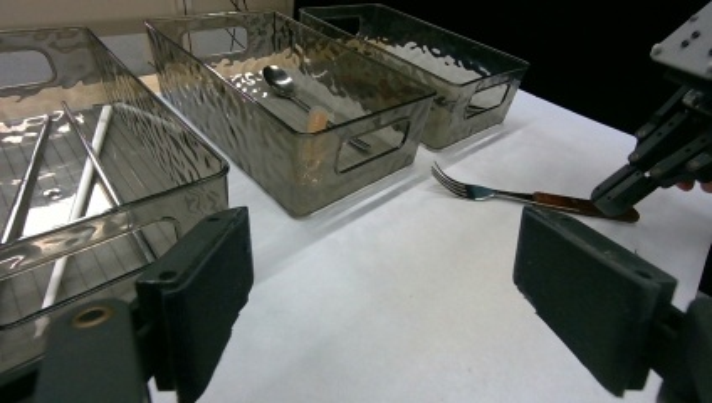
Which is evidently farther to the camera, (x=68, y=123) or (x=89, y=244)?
(x=68, y=123)

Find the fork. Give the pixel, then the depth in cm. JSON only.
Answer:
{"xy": [489, 192], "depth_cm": 34.6}

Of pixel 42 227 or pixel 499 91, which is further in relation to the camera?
pixel 499 91

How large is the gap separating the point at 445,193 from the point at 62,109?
14.73 inches

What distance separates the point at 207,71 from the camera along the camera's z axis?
0.296 m

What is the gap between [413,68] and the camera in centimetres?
37.0

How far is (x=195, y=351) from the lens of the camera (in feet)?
0.218

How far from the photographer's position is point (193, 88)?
331 mm

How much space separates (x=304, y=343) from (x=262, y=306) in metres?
0.036

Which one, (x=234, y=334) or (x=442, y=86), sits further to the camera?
(x=442, y=86)

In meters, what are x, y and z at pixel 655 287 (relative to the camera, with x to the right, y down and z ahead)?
(0.051, 0.015, 0.062)

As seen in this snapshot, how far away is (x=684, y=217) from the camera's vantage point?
1.205ft

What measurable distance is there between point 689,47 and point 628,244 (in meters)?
0.162

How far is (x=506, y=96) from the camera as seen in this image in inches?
16.91

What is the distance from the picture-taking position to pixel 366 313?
0.758 feet

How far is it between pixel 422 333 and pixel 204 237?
180 millimetres

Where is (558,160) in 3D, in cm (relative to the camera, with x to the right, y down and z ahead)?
(23.4, -4.8, 41.8)

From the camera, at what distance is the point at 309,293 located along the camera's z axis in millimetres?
236
